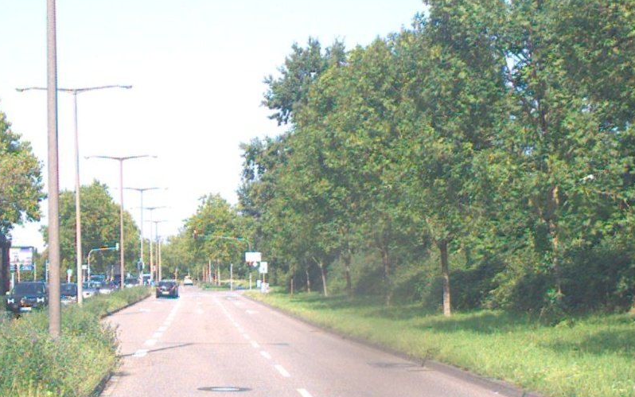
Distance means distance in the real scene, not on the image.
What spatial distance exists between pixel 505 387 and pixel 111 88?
41.2 meters

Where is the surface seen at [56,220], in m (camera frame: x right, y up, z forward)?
(-4.86, -0.39, 23.74)

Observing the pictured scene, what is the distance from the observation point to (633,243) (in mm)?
35291

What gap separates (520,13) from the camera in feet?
101

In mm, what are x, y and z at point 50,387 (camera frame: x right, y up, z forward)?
(-2888, -1941, 13658)

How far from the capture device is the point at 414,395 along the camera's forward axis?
1882cm

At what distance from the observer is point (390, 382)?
2120 cm

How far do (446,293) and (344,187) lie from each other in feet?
42.3

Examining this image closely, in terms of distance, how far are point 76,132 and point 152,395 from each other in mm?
41284

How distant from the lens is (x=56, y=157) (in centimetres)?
2379

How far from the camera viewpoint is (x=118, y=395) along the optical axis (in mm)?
18038

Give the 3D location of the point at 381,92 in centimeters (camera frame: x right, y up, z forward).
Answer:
(227, 359, 4670)

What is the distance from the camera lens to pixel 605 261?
3690 centimetres

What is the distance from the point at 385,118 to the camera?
159 ft

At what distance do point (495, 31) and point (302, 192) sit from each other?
1259 inches

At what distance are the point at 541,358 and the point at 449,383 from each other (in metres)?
1.58

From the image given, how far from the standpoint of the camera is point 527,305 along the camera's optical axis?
4280 cm
